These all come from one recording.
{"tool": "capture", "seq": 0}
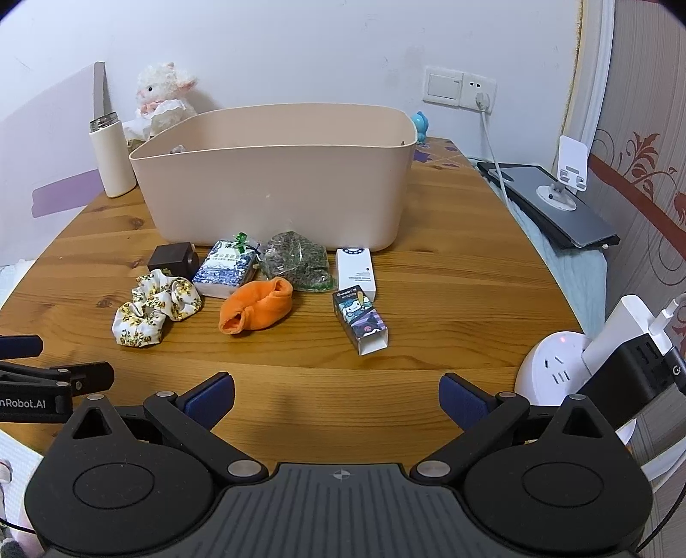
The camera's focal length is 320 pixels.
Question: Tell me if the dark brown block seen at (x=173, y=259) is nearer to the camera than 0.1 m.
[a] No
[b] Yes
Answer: a

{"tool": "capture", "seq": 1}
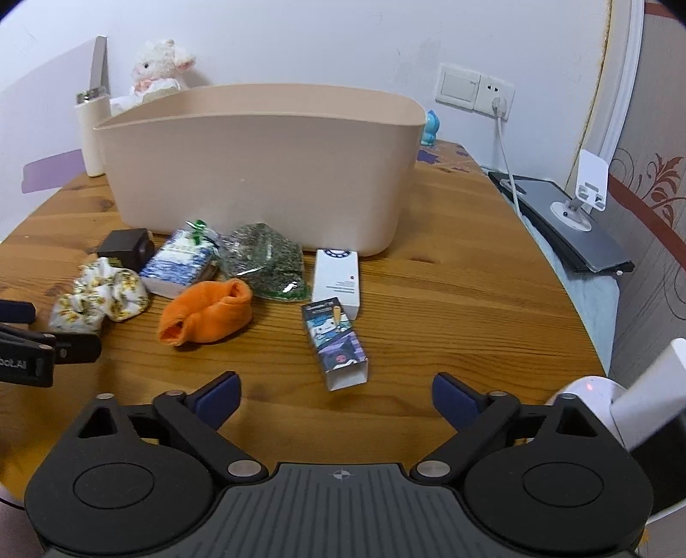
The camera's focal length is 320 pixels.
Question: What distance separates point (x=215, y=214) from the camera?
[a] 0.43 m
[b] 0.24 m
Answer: b

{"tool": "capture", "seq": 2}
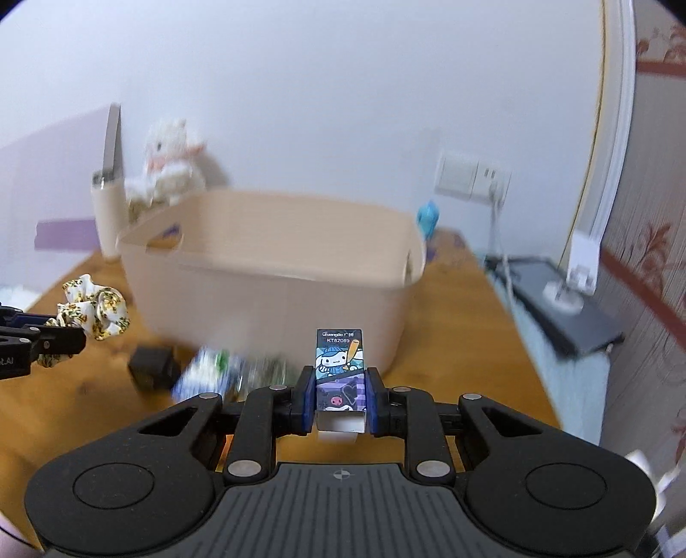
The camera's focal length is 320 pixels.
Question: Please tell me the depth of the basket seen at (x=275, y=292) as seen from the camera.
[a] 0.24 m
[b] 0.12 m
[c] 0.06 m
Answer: a

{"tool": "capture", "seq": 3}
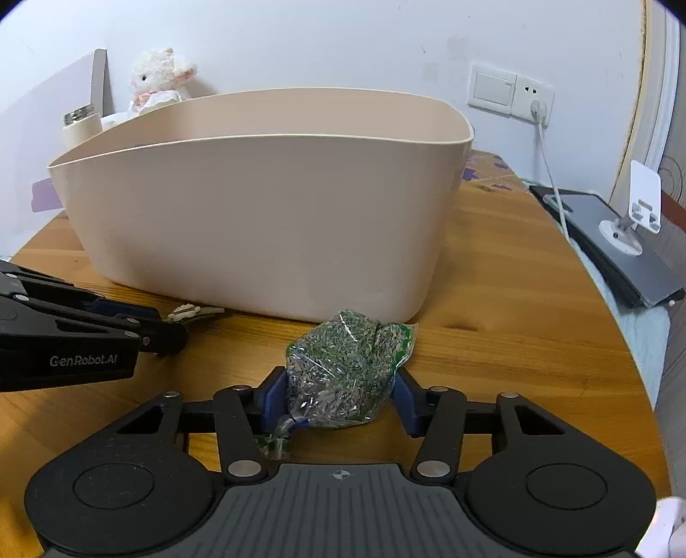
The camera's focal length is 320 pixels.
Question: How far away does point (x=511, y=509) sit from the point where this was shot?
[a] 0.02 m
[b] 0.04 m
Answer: b

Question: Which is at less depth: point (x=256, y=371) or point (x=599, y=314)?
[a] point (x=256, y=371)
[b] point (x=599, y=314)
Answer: a

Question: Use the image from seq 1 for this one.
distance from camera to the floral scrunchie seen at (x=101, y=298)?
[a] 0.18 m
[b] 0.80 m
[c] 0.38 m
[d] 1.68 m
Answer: a

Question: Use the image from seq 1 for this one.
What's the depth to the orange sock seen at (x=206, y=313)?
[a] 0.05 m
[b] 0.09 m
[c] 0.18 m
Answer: c

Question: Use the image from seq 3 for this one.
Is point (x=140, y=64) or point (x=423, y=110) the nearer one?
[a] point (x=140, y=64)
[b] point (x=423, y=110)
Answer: b

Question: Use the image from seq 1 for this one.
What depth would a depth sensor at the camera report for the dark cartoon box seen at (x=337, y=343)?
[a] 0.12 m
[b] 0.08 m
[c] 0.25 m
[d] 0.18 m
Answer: d

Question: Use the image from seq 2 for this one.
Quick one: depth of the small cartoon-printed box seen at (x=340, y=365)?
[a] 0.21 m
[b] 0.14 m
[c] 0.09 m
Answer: b

